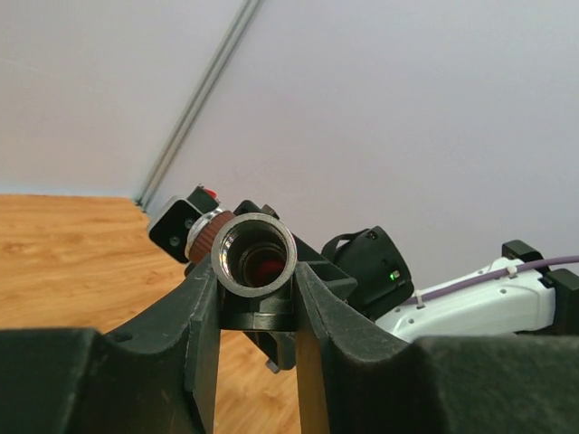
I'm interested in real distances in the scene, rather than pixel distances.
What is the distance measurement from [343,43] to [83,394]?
886mm

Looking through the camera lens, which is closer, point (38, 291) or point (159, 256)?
point (38, 291)

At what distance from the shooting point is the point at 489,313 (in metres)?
0.378

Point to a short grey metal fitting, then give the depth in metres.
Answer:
[256, 255], 0.135 metres

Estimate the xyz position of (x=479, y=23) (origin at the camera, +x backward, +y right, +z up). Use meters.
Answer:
(-0.728, 0.341, 0.349)

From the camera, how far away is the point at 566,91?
0.680m

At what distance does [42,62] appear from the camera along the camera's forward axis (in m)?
0.616

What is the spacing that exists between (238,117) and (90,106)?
0.327 meters

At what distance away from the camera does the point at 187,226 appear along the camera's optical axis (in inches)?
11.82

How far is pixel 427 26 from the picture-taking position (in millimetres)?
761

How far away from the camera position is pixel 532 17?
697 mm

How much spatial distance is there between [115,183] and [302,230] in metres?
0.466

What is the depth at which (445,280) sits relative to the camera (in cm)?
75.9

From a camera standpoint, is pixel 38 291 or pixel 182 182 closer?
pixel 38 291

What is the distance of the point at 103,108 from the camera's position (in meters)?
0.766

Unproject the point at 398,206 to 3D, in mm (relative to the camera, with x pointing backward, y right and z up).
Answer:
(-788, 214, 20)

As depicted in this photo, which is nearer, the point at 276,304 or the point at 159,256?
the point at 276,304

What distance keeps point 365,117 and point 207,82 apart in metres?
0.396
